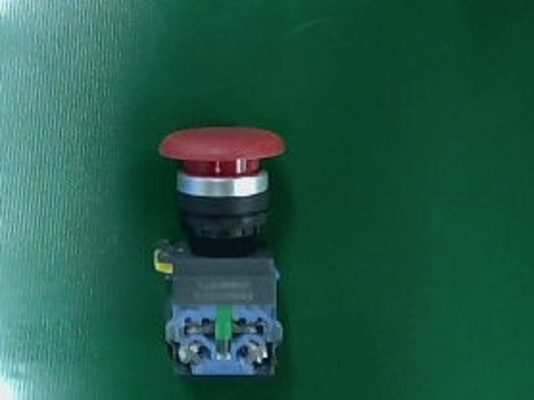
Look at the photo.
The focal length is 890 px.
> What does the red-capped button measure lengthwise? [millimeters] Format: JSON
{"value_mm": 40}
